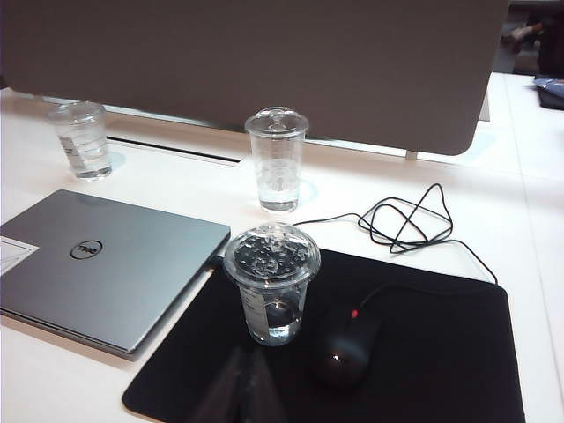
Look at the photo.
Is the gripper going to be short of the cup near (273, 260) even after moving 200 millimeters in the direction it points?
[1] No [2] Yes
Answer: 2
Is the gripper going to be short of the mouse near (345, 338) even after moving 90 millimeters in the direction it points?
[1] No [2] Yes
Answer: 2
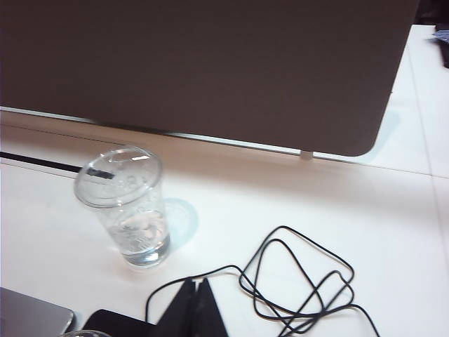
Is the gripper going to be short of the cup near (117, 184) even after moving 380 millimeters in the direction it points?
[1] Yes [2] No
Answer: 2
